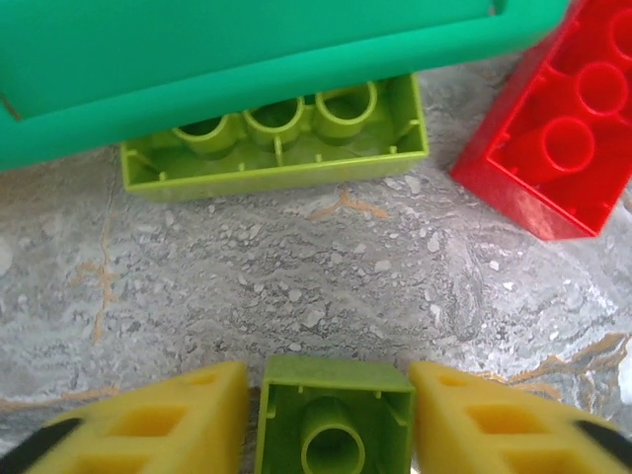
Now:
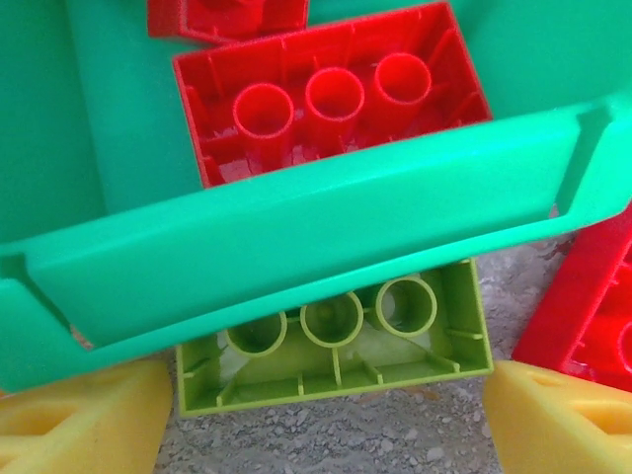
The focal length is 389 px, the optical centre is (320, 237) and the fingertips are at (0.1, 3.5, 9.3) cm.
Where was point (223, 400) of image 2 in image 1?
[166, 176]
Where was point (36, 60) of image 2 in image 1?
out of view
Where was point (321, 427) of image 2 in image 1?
[273, 240]
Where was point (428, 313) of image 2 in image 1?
[366, 101]
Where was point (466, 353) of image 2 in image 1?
[403, 139]
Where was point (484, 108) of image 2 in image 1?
out of view
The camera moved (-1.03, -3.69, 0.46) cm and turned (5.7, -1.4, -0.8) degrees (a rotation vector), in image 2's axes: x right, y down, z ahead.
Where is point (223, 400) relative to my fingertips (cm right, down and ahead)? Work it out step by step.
Match in image 1: (166, 176)
Lens distortion: small
Without the rotation = (166, 176) rotated by (-5.7, 1.4, 0.8) degrees = (179, 214)
Disparity in y = 214 - 400 = -186 px
Pixels from centre = 214 - 237 = -23 px
Depth = (focal length * move down - pixels from centre * move ahead) / disparity = (389 * (-3.69) - (-23) * 0.46) / (-186) = (-1435.41 - (-10.58)) / (-186) = -1424.83 / (-186) = 7.7 cm
Right of the camera = (x - centre x) * depth / focal length = (223 - 320) * 7.7 / 389 = -1.9 cm
Down from the camera = (y - centre y) * depth / focal length = (400 - 237) * 7.7 / 389 = 3.2 cm
From the fingertips = (right, down, depth) - fingertips = (-1.9, 3.2, 7.7) - (0.1, 3.5, 9.3) = (-2.0, -0.3, -1.6) cm
Would the fingertips close on that exact spot? maybe
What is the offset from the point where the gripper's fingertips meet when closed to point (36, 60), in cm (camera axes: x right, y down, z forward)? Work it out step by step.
Match in image 1: out of view, so can't triangulate
Estimated depth ~ 8.4 cm
Right of the camera = (x - centre x) * depth / focal length = (36 - 320) * 8.4 / 389 = -6.1 cm
Down from the camera = (y - centre y) * depth / focal length = (60 - 237) * 8.4 / 389 = -3.8 cm
From the fingertips = (right, down, depth) - fingertips = (-6.1, -3.8, 8.4) - (0.1, 3.5, 9.3) = (-6.2, -7.3, -0.9) cm
Would the fingertips close on that exact spot? no
